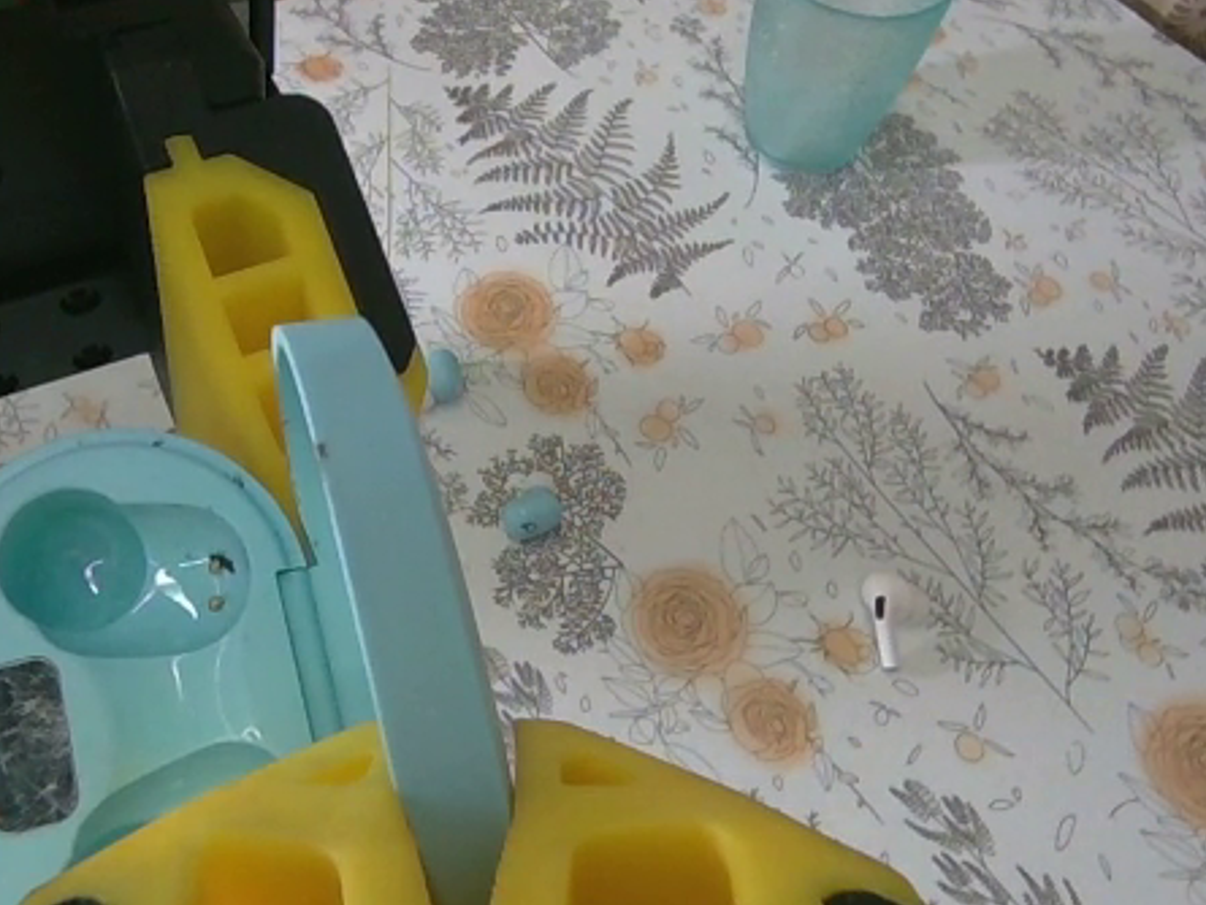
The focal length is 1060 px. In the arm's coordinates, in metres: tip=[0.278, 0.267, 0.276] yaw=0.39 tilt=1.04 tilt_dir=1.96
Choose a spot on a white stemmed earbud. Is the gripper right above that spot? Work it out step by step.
White stemmed earbud: pixel (890, 597)
Where the gripper would land: (463, 776)
Error right in the image ≈ 0.153 m
Error up in the image ≈ 0.118 m
Image right, in the arm's axes = (cos(yaw), sin(yaw)) = (cos(0.39), sin(0.39)) = (0.925, 0.380)
Image up, in the arm's axes = (-sin(yaw), cos(yaw)) = (-0.380, 0.925)
Move = error right × image right + error up × image up = 0.153 × (0.925, 0.380) + 0.118 × (-0.380, 0.925) = (0.097, 0.167) m
New position = tip + move = (0.278, 0.267) + (0.097, 0.167) = (0.375, 0.434) m
Distance to move = √(0.097² + 0.167²) = 0.193 m
Lined up (within 0.02 m)? 0.193 ≥ 0.02, so no
